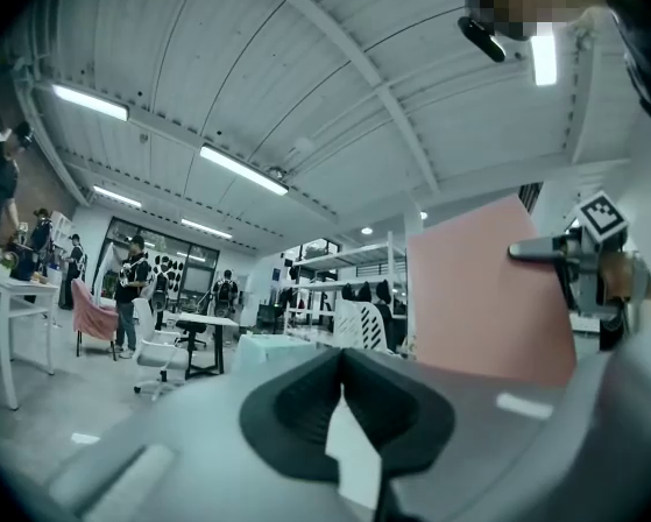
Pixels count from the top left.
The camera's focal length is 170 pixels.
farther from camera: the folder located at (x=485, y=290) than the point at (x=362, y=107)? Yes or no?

No.

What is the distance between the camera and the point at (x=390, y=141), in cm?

173

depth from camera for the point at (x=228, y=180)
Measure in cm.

262

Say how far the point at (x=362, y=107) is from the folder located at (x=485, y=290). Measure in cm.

196

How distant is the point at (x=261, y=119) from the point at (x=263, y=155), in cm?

56

